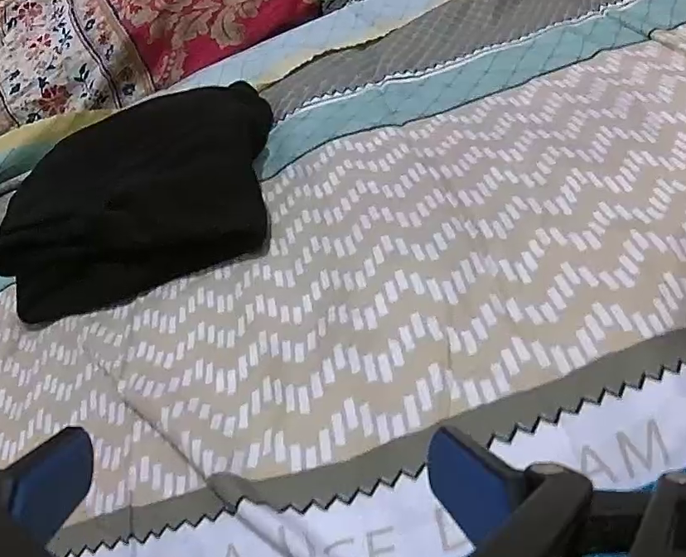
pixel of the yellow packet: no yellow packet in this image
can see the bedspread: YES
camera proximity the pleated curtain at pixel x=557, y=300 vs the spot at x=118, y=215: not in view
